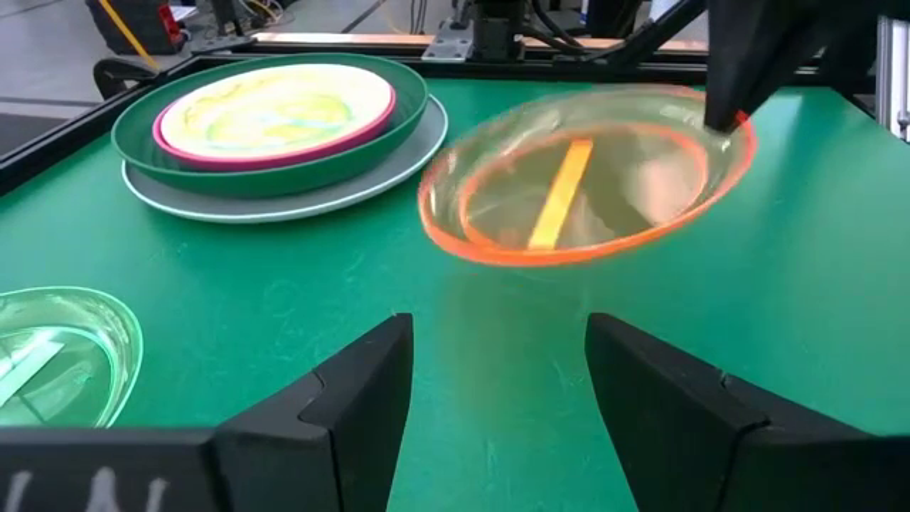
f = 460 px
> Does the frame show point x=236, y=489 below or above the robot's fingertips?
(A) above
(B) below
B
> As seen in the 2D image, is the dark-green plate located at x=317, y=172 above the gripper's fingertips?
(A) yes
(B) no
A
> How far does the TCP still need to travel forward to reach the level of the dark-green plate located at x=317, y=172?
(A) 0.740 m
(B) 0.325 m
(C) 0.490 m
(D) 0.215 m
D
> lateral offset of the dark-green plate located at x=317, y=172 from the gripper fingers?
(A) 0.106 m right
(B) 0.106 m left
B
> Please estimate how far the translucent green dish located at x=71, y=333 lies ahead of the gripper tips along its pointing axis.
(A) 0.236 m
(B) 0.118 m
B
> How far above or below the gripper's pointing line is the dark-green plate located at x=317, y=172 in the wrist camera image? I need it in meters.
0.005 m up
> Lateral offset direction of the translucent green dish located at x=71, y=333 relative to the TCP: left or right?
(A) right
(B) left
B
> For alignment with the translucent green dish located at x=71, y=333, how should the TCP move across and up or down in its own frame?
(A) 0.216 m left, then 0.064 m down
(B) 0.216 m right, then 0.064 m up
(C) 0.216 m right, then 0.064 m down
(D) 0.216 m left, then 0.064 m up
A
